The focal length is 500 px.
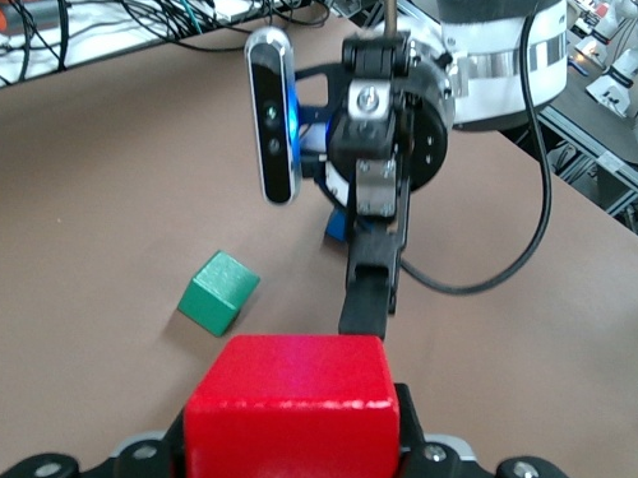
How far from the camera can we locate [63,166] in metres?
0.532

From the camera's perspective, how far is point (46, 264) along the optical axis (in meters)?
0.451

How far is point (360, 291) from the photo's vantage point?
1.204 ft

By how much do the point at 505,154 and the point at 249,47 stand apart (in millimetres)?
1050

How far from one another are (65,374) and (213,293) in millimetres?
132

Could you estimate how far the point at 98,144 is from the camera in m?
0.579

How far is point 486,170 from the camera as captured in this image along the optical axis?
3.564 ft

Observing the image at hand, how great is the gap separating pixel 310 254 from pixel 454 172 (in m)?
0.494

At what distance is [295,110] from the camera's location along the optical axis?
33.0 centimetres

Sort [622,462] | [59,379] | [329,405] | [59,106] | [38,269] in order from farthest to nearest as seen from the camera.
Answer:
[622,462] > [59,106] > [38,269] > [59,379] > [329,405]

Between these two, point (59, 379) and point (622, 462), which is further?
point (622, 462)

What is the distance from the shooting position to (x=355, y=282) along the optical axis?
0.373 metres

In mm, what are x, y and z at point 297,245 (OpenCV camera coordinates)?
(-26, 8, 628)

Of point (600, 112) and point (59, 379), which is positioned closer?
point (59, 379)

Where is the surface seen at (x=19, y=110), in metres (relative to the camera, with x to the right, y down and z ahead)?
(-0.336, -0.145, 0.556)

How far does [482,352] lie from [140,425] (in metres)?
0.445

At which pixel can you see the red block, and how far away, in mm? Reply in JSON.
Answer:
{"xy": [291, 428], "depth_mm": 114}

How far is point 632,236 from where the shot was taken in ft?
4.153
